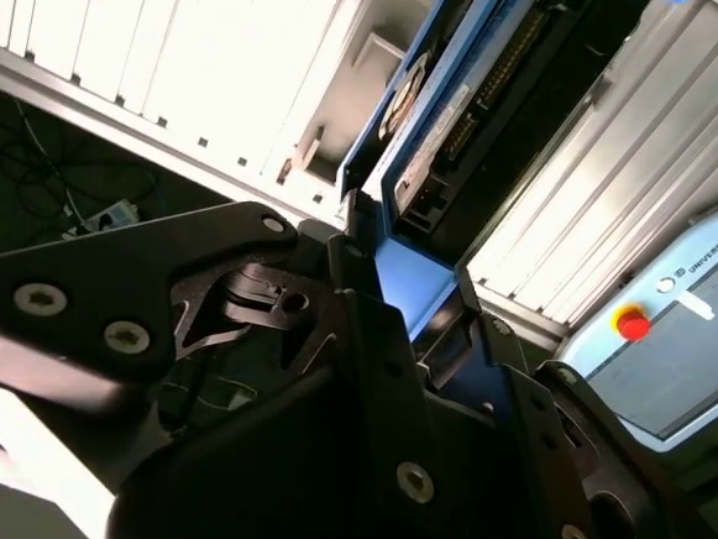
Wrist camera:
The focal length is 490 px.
From where the camera sits, does point (425, 403) lie nearer than point (693, 360)?
yes
distance camera point (303, 148)
453mm
i need the depth for point (29, 186)
1333mm
